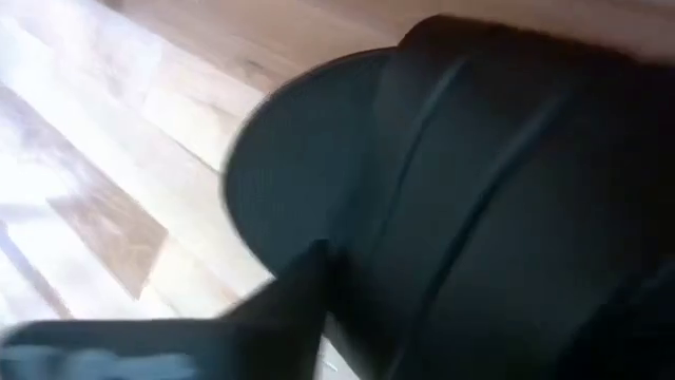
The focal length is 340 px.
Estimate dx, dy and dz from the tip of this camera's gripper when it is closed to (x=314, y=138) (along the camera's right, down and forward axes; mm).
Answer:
(-18, -36, 1)

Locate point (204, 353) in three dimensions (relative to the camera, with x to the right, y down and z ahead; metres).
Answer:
(-0.014, 0.017, 0.036)

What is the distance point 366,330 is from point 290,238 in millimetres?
39

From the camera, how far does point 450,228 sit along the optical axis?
0.266 ft

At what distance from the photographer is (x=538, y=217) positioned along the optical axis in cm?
7.2

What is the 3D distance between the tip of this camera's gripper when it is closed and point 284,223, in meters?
0.031

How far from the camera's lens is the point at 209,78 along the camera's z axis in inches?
6.09

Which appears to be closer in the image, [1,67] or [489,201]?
[489,201]

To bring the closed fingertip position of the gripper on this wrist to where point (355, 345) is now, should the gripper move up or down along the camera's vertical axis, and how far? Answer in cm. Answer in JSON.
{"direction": "down", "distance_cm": 2.5}

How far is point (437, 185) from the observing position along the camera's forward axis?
84mm

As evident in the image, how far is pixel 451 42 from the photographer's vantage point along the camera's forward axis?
0.090 meters

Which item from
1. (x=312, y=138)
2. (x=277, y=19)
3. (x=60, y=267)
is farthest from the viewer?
(x=60, y=267)

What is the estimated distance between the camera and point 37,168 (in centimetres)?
21.1

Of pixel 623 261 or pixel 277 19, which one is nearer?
pixel 623 261

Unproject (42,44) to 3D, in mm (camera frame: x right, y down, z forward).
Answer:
(-183, -91, 210)

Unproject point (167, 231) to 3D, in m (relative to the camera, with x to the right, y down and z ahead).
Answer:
(-0.083, 0.019, 0.164)

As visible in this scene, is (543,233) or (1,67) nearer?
(543,233)

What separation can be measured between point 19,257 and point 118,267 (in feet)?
0.317

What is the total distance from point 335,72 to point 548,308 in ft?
0.282

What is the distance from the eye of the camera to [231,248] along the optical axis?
5.83 inches

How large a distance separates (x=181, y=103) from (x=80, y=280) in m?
0.120

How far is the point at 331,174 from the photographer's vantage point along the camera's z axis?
108 mm

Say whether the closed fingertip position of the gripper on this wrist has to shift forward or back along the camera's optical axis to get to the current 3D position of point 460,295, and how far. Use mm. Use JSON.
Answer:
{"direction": "back", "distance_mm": 32}

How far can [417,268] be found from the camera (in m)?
0.085

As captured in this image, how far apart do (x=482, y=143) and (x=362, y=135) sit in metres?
0.037

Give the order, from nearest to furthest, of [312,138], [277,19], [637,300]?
[637,300]
[312,138]
[277,19]

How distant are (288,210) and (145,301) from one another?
0.354 ft
